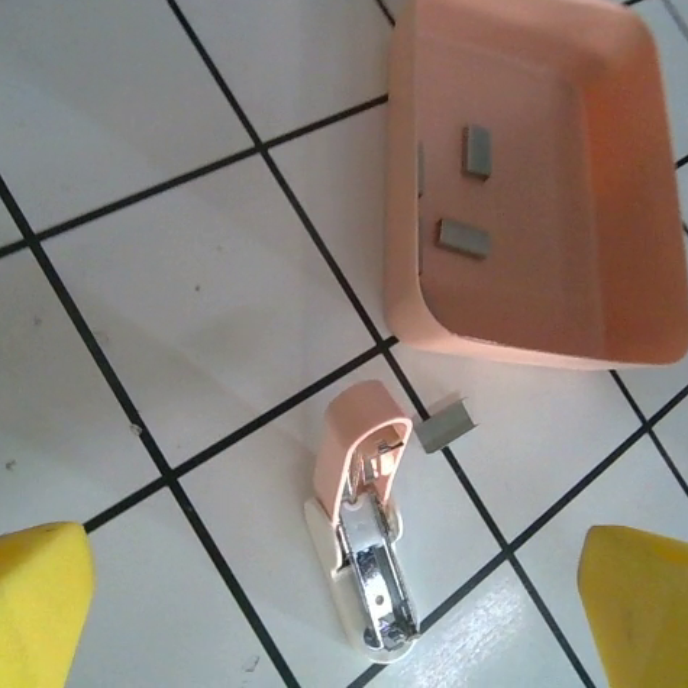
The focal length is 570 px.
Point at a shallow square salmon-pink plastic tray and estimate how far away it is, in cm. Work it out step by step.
Location: (580, 286)
Edges: (388, 181), (675, 181)
Size in pixels = 675 - 388 = 287 px
Real size ~ 13.1 cm
Depth = focal length * real size / size in pixels = 570 * 13.1 / 287 = 26.0 cm
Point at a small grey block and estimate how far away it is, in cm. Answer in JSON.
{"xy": [461, 238], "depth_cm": 26.1}
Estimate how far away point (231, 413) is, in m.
0.216
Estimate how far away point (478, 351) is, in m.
0.230
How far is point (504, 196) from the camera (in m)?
0.278
